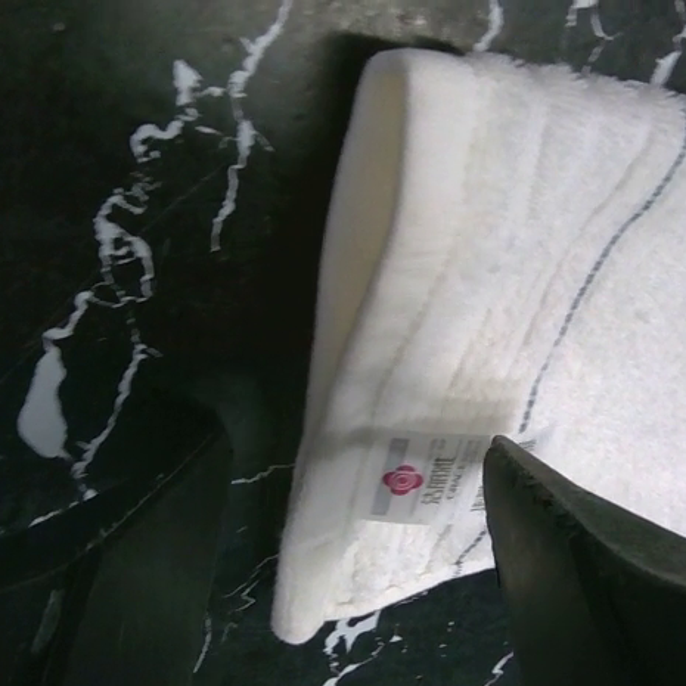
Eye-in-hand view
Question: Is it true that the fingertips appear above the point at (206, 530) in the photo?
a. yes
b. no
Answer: a

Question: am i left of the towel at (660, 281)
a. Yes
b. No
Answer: a

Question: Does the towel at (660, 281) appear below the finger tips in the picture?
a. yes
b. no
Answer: b

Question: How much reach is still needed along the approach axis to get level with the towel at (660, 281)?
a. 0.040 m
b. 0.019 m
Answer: a

